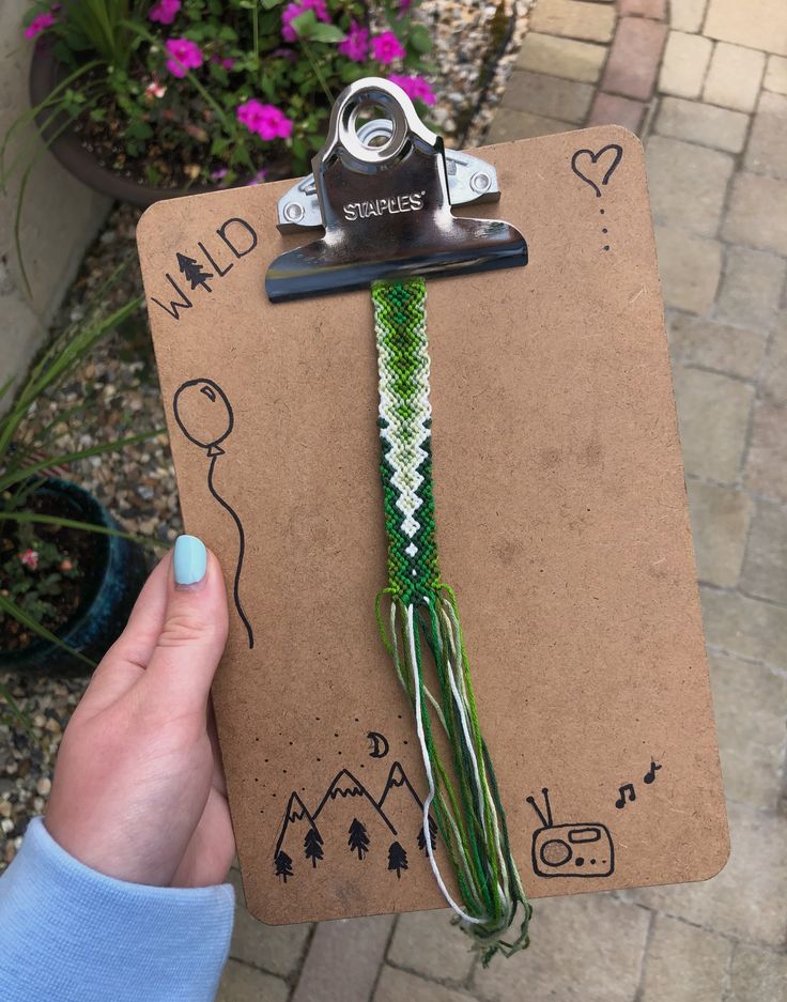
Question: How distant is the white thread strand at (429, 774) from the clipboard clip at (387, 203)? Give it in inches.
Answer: Approx. 6.9in

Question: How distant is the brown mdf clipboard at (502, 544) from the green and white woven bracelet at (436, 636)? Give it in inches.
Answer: Approx. 1.4in

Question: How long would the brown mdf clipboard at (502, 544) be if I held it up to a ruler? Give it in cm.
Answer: Approx. 23.1cm

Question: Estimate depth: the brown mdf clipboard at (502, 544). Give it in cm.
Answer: Approx. 37.6cm

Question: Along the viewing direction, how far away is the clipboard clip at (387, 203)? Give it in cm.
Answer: Approx. 36.5cm

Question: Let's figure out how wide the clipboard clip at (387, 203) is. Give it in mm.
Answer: Approx. 68mm

